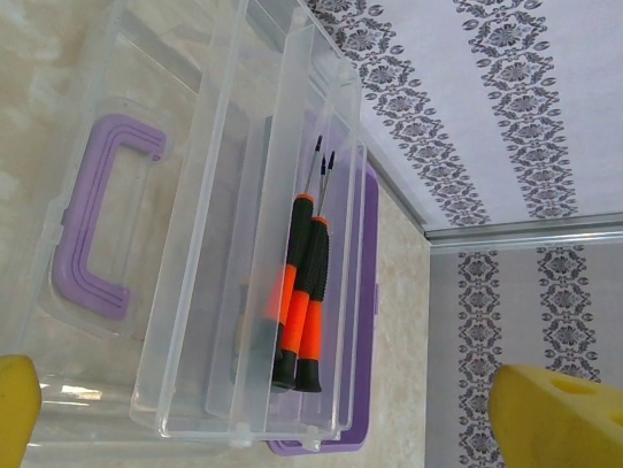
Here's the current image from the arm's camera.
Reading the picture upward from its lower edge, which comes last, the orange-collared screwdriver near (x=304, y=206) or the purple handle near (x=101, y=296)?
The orange-collared screwdriver.
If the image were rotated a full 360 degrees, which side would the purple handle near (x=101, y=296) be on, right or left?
Left.
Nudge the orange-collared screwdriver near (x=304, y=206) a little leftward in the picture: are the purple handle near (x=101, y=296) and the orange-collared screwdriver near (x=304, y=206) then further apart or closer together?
Closer together.
